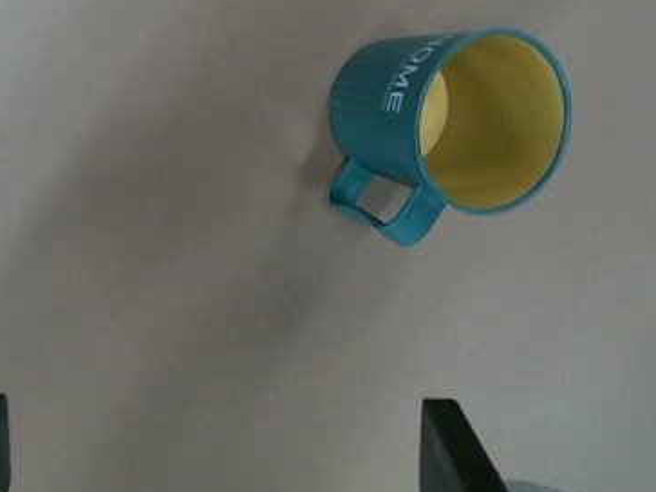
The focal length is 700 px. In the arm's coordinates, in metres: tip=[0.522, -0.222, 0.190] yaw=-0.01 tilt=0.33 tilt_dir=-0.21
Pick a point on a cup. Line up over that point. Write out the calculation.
Cup: at (458, 116)
Where the gripper would land: (111, 216)
Gap right in the image ~ 0.187 m
Gap up in the image ~ 0.042 m
Image right, in the arm's axes = (cos(yaw), sin(yaw)) = (cos(-0.01), sin(-0.01)) = (1.000, -0.010)
Image up, in the arm's axes = (-sin(yaw), cos(yaw)) = (0.010, 1.000)
Move = gap right * image right + gap up * image up = 0.187 * (1.000, -0.010) + 0.042 * (0.010, 1.000) = (0.187, 0.040) m
Goal = tip + move = (0.522, -0.222) + (0.187, 0.040) = (0.709, -0.182) m
Distance to move = sqrt(0.187**2 + 0.040**2) = 0.191 m
Lined up to begin with (within 0.02 m)? 0.191 >= 0.02, so no
